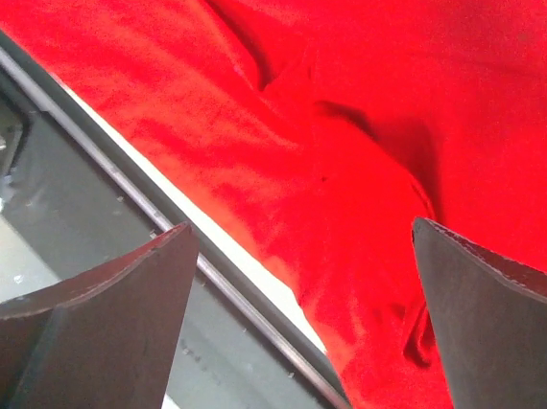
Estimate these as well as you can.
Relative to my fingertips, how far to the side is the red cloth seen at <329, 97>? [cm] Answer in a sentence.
To line the gripper up with the red cloth seen at <329, 97>, it needs to move 1.4 cm right.
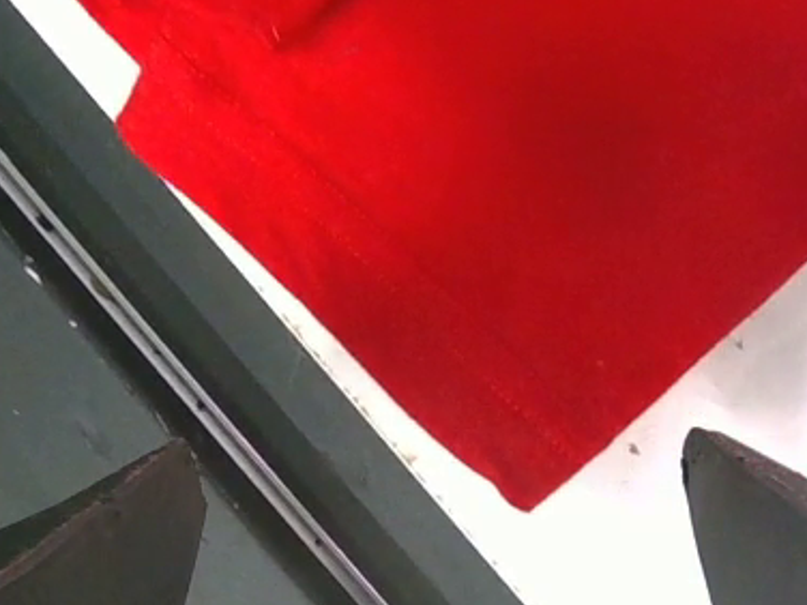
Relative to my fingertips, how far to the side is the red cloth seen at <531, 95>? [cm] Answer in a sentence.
To line the gripper up with the red cloth seen at <531, 95>, it needs to move 1.7 cm right.
